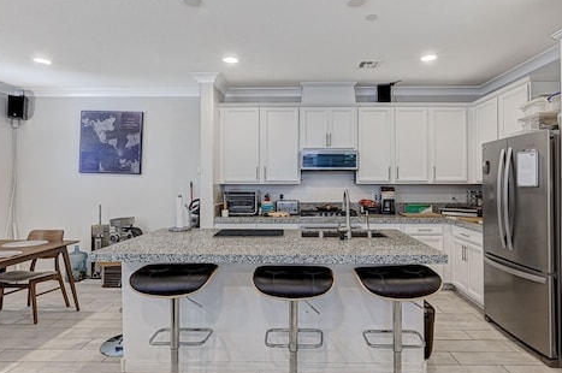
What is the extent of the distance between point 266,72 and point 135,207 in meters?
2.67

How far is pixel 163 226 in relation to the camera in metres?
4.96

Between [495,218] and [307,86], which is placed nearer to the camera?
[495,218]

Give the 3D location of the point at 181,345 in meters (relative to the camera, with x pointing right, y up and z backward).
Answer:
(-0.62, -0.99, -2.18)

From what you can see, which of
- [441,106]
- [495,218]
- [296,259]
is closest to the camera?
[296,259]

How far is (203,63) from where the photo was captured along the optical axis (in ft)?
12.4

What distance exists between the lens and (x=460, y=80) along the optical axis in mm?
4306

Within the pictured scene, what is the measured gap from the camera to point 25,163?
198 inches

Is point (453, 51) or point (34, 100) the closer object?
point (453, 51)

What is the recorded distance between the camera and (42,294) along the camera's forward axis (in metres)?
3.81

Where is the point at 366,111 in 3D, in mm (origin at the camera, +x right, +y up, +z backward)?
(1116, 977, -4440)

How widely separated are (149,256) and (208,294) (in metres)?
0.54

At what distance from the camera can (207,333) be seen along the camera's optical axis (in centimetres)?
235

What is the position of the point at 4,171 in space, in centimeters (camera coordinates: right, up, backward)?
(-378, 21, -489)

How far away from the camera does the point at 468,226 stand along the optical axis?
3.68 m

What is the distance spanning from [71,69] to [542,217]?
16.0 ft

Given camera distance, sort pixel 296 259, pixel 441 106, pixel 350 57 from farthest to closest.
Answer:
1. pixel 441 106
2. pixel 350 57
3. pixel 296 259

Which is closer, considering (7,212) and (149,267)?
(149,267)

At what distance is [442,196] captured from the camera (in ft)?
15.5

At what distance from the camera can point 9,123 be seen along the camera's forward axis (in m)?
4.94

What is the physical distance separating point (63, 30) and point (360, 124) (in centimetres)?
327

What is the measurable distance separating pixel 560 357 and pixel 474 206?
2.25 metres

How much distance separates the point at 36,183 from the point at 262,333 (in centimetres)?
440
